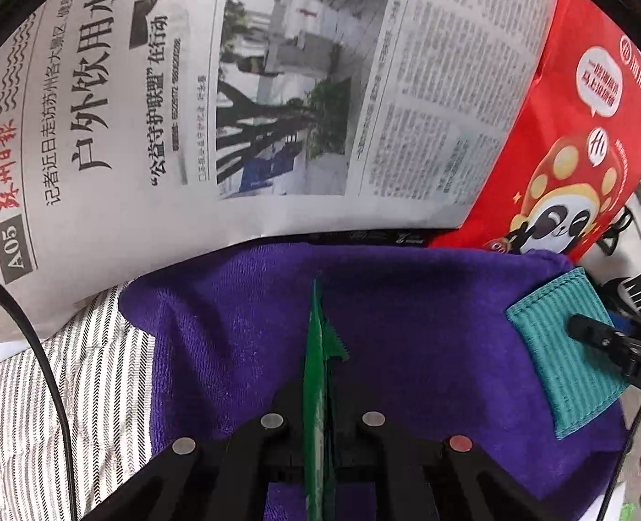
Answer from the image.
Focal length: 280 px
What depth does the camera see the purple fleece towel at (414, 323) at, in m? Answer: 0.166
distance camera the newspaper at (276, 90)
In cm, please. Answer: 9.6
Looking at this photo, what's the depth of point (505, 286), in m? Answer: 0.192
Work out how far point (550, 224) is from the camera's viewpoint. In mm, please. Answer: 178
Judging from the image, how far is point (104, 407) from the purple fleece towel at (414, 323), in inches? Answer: 7.6
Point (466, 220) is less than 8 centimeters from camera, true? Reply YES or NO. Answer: NO
